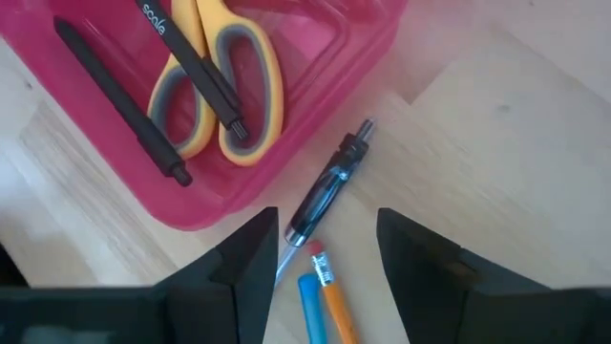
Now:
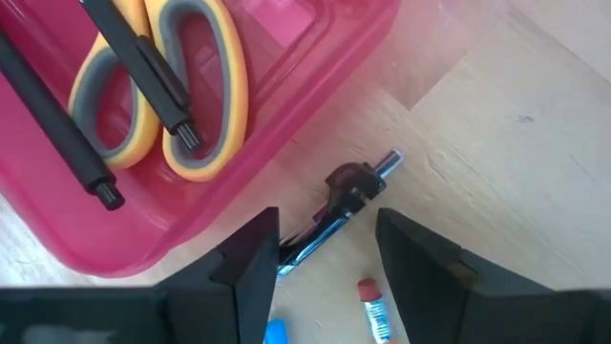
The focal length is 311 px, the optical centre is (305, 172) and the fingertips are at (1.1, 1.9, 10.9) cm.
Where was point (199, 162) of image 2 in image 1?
[246, 151]
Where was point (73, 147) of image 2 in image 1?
[155, 141]
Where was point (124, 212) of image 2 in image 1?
[193, 188]
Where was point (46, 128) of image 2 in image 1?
[133, 127]
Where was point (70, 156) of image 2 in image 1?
[153, 147]
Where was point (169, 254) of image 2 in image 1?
[224, 219]
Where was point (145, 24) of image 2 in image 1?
[205, 48]
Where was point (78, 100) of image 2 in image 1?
[155, 108]
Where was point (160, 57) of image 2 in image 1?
[218, 72]
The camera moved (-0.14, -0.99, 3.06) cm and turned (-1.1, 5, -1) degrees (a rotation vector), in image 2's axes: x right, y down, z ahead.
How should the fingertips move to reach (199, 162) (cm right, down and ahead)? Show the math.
In image 1: (246, 151)
Lens distortion: small
Corrected for the turn = (246, 151) rotated by (1.1, -5, 1) degrees = (218, 143)
Disparity in x = 218 − 199 = 19 px
Pixels from centre = 218 − 305 = -87 px
Depth = (focal length × move right − pixels from centre × move ahead) / disparity = (311 × (-0.14) − (-87) × 3.06) / 19 = (-43.54 − (-266.22)) / 19 = 222.68 / 19 = 11.7 cm
Right of the camera = (x − centre x) × depth / focal length = (199 − 305) × 11.7 / 311 = -4.0 cm
Down from the camera = (y − centre y) × depth / focal length = (162 − 172) × 11.7 / 311 = -0.4 cm
From the fingertips = (right, down, depth) − fingertips = (-4.0, -0.4, 11.7) − (1.1, 1.9, 10.9) = (-5.1, -2.3, 0.8) cm
Would closing now pinch that exact spot? no
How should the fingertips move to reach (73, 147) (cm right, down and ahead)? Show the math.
In image 1: (155, 141)
Lens distortion: small
Corrected for the turn = (155, 141) rotated by (1.1, -5, 1) degrees = (120, 130)
Disparity in x = 120 − 73 = 47 px
Pixels from centre = 120 − 305 = -185 px
Depth = (focal length × move right − pixels from centre × move ahead) / disparity = (311 × (-0.14) − (-185) × 3.06) / 47 = (-43.54 − (-566.1)) / 47 = 522.56 / 47 = 11.1 cm
Right of the camera = (x − centre x) × depth / focal length = (73 − 305) × 11.1 / 311 = -8.3 cm
Down from the camera = (y − centre y) × depth / focal length = (147 − 172) × 11.1 / 311 = -0.9 cm
From the fingertips = (right, down, depth) − fingertips = (-8.3, -0.9, 11.1) − (1.1, 1.9, 10.9) = (-9.4, -2.8, 0.2) cm
Would closing now pinch that exact spot? no
